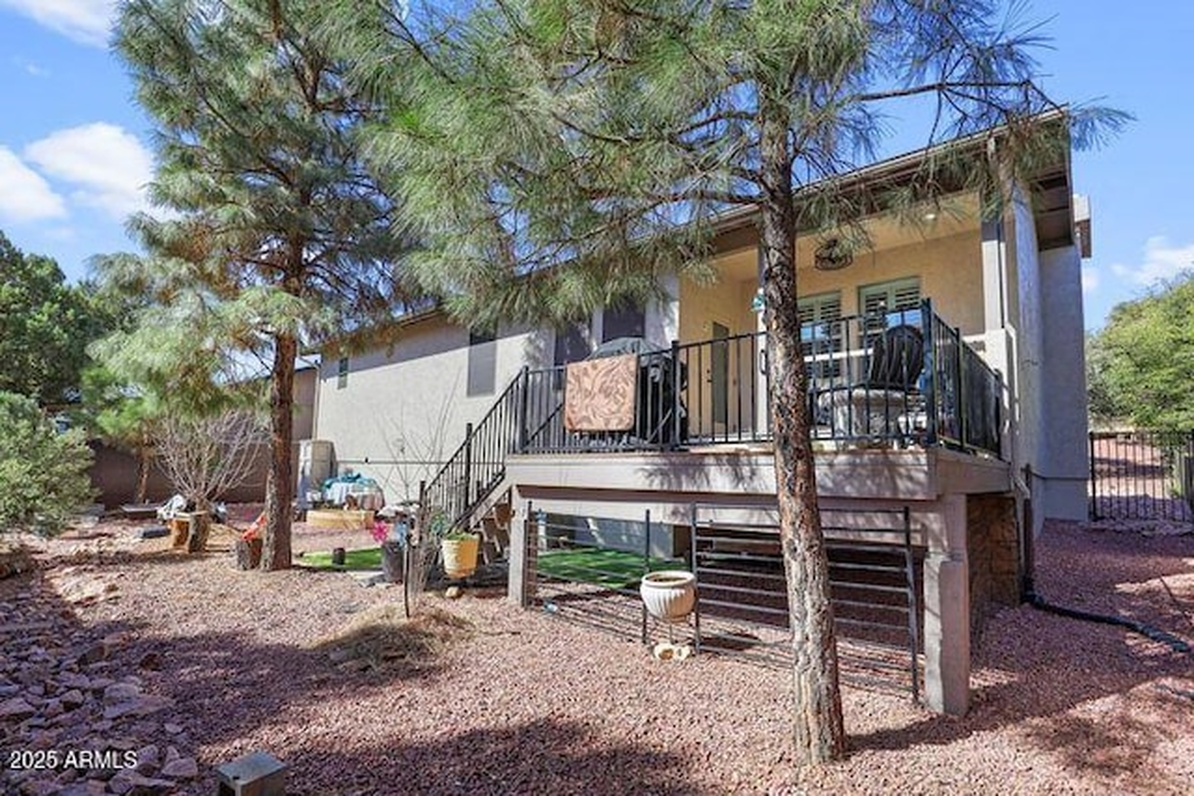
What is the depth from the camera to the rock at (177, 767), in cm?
330.3
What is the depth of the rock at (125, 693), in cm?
438.7
